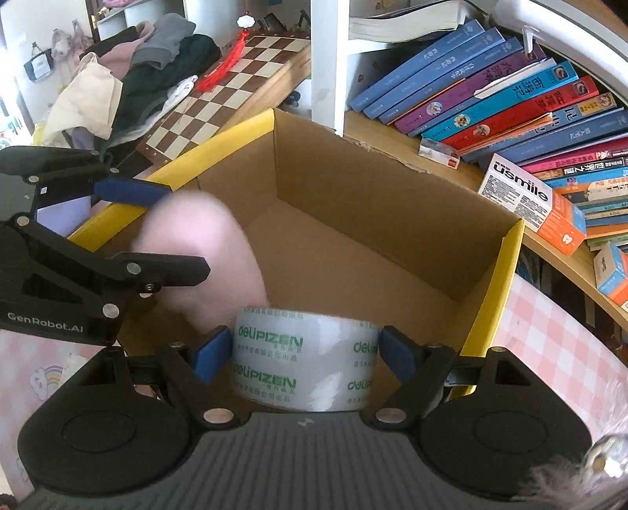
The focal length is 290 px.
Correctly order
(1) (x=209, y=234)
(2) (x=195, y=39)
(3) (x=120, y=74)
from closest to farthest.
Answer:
(1) (x=209, y=234) < (3) (x=120, y=74) < (2) (x=195, y=39)

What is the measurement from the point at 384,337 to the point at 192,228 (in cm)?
11.7

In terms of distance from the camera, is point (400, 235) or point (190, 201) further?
point (400, 235)

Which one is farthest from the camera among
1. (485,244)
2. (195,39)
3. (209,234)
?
(195,39)

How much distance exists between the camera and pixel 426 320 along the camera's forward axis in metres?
0.24

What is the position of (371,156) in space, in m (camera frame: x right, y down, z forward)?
(0.053, -0.081, 0.214)

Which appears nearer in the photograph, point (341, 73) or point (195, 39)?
point (341, 73)

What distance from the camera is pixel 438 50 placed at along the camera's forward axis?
0.838 feet

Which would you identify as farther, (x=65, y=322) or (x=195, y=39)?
(x=195, y=39)

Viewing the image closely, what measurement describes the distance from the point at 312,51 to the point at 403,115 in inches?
5.91

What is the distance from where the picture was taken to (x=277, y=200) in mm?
334

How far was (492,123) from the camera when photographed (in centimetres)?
26.7

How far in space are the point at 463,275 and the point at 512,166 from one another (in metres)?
0.17

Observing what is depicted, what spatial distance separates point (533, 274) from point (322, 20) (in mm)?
389

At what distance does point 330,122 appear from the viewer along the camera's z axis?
1.106 ft

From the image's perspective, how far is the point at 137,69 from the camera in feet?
1.15

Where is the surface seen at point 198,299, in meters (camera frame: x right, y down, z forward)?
(-0.061, 0.022, 0.164)

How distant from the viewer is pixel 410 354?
0.321 ft

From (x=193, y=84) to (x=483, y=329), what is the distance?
0.45 meters

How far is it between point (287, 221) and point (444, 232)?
0.546ft

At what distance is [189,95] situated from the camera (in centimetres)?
36.3

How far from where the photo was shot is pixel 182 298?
0.529 ft

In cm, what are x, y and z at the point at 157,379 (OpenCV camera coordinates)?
(-4.5, 3.6, 7.7)
